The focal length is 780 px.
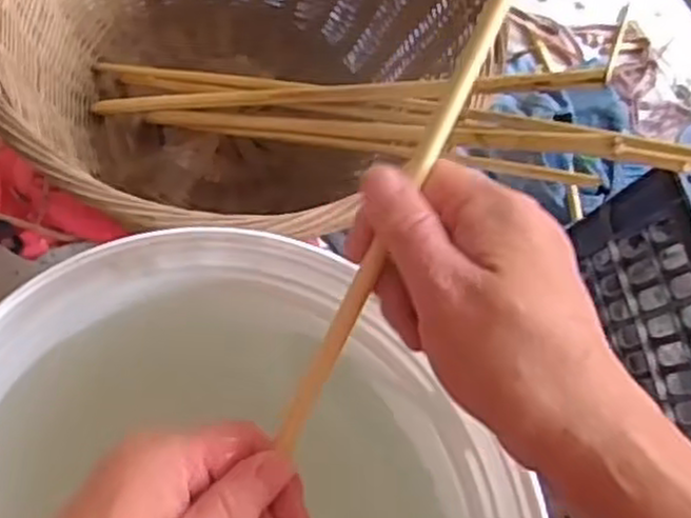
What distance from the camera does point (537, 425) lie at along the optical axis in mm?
257

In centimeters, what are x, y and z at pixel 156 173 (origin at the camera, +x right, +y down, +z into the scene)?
(-19.2, -8.7, 76.1)

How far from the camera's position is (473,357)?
0.261 meters

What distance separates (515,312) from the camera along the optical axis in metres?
0.256

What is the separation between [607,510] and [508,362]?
52 millimetres

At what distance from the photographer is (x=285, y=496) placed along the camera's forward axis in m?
0.310

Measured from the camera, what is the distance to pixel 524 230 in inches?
10.77

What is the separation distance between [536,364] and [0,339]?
0.846 ft

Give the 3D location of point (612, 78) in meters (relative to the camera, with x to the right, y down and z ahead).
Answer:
(0.275, -0.195, 0.902)

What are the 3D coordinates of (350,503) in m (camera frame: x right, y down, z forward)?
(-0.001, 0.152, 0.500)

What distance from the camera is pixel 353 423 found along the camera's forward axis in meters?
0.514

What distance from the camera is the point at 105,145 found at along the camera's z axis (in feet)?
2.488

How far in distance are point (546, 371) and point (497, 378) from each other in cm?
1.4

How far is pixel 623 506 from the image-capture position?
0.253 meters

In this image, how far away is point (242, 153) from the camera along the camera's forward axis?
0.792 meters
